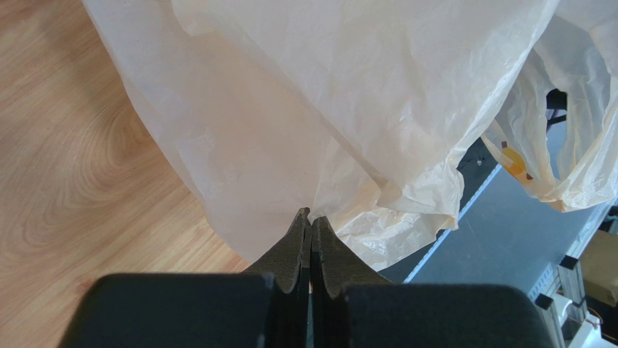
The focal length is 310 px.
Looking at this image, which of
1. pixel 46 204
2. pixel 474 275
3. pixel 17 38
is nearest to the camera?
pixel 17 38

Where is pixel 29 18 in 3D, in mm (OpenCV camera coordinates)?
(-161, -90, 177)

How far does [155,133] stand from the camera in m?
0.22

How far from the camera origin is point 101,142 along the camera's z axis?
208mm

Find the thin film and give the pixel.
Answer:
(290,108)

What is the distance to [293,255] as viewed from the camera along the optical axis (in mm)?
88

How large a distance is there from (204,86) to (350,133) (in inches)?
4.79

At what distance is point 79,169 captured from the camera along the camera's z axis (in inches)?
8.07

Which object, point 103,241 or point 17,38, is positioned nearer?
point 17,38

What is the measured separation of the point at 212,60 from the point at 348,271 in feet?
0.58

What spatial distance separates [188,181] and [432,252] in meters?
0.34

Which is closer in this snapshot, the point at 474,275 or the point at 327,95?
the point at 327,95

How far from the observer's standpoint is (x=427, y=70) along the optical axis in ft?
0.45

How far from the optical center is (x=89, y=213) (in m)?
0.21

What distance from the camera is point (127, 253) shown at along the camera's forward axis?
232 mm

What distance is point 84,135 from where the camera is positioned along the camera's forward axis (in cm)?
20.2

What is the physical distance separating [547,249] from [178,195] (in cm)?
71.0

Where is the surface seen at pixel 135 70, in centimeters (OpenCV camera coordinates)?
(-11.6, -6.9, 20.2)
